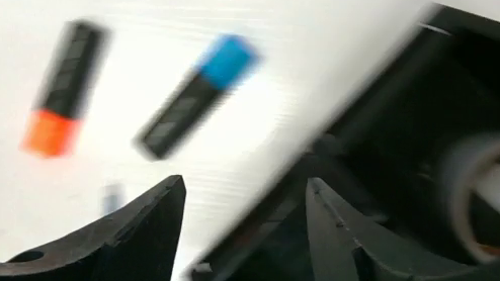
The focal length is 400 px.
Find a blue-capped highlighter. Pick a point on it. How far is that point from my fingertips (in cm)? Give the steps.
Where the fingertips would meet: pixel (243, 186), depth ≈ 14.9 cm
Blue-capped highlighter: pixel (196, 94), depth ≈ 27.9 cm
Forward = object depth - fingertip depth = 27.9 - 14.9 = 13.0 cm
Right of the fingertips ≈ -3.8 cm
Down from the fingertips ≈ -4.8 cm
Distance = √(forward² + right² + down²) = √(13.0² + (-3.8)² + (-4.8)²) = 14.4 cm
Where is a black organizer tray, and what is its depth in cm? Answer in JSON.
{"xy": [478, 32], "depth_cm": 20.7}
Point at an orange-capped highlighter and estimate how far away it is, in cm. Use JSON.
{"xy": [63, 89], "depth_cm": 29.4}
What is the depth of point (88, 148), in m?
0.309
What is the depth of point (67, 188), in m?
0.314
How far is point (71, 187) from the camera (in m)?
0.313
